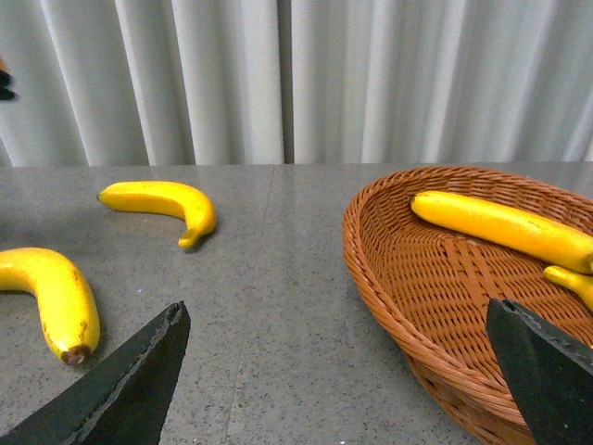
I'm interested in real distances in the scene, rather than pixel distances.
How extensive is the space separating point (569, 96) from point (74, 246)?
0.765 meters

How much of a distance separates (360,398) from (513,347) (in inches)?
7.09

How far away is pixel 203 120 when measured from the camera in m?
0.614

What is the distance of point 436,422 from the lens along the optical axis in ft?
0.757

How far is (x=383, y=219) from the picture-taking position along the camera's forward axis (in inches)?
15.29

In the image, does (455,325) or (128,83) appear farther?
(128,83)

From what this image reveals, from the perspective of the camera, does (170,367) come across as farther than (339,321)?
No

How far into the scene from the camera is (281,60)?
578mm

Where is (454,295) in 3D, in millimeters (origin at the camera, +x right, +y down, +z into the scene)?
(136, 59, 318)

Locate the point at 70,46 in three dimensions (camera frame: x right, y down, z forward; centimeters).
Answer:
(-34.1, -27.2, 55.1)

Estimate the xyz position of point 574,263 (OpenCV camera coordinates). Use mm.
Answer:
(239, 32, 315)

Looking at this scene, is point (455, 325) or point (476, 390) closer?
point (476, 390)

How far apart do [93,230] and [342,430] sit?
371 mm

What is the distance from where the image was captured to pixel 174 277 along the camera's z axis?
14.29 inches

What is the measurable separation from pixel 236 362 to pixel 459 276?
21.3cm

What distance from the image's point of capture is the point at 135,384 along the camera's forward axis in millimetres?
73

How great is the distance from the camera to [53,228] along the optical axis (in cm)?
45.1

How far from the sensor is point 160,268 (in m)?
0.377

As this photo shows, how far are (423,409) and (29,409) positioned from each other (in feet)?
0.857

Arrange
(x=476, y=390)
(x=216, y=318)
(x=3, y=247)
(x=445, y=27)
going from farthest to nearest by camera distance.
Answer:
(x=445, y=27)
(x=3, y=247)
(x=216, y=318)
(x=476, y=390)

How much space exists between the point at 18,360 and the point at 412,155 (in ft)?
2.028

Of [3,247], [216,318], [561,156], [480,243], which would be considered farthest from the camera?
[561,156]

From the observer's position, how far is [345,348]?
283 millimetres
